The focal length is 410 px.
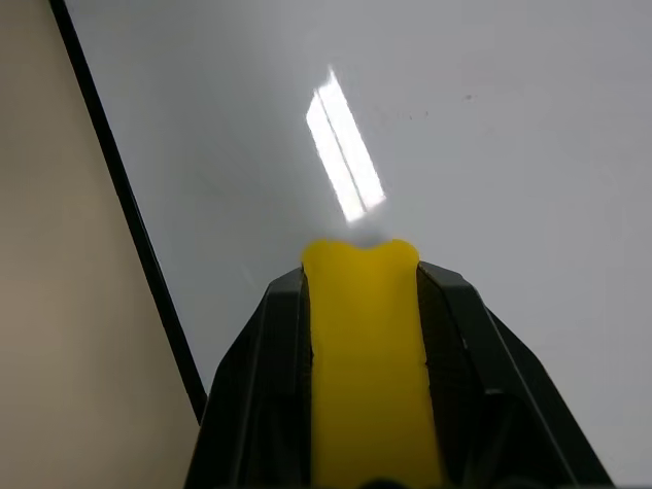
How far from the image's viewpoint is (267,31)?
0.407 feet

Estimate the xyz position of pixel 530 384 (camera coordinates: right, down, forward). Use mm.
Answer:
(32, 22, 63)

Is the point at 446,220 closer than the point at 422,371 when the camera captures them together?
No

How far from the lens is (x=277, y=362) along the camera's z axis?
0.064 metres

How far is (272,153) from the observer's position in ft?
0.392

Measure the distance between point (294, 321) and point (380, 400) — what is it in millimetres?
25

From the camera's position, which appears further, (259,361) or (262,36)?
(262,36)

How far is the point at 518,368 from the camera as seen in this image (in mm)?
65

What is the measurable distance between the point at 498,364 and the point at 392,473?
1.10 inches

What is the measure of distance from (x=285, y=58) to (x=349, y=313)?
0.270 ft

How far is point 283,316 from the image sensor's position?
7.3 cm

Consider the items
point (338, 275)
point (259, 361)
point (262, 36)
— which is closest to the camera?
point (259, 361)

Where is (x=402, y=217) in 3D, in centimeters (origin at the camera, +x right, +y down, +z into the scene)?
(2.3, -0.8, 12.2)

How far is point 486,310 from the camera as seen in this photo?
0.241 feet

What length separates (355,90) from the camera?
126mm

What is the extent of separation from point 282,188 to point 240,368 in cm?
6.4

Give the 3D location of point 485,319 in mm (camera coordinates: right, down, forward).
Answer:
(28, 13, 71)

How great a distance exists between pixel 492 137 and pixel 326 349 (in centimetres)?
8.7

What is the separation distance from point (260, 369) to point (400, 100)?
0.316 ft

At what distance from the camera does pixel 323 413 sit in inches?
3.03

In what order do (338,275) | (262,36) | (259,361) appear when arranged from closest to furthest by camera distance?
(259,361) → (338,275) → (262,36)

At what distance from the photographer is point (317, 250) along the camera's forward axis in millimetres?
95

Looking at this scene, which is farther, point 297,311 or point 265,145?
point 265,145
